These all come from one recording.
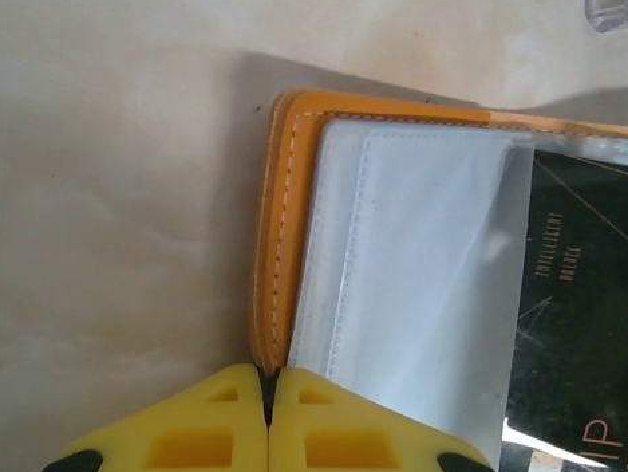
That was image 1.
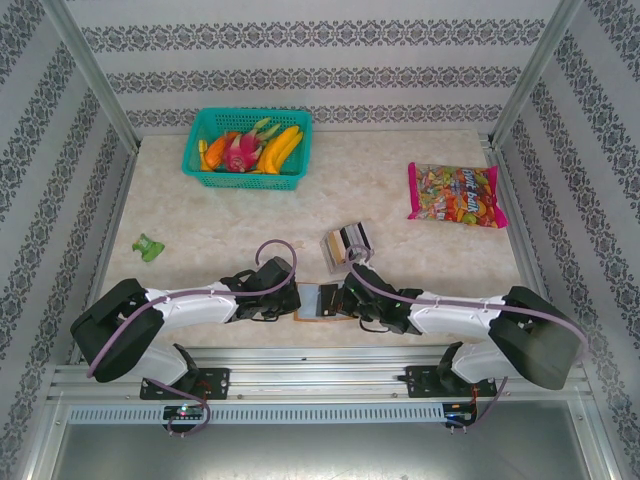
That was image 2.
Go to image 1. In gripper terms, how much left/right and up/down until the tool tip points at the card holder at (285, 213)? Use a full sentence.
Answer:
The gripper is lined up with the card holder at (285, 213) once it moves 0.1 in to the right and 1.3 in up.
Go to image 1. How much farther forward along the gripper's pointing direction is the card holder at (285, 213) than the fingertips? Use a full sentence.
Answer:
The along-axis distance from the fingertips to the card holder at (285, 213) works out to 0.3 in.
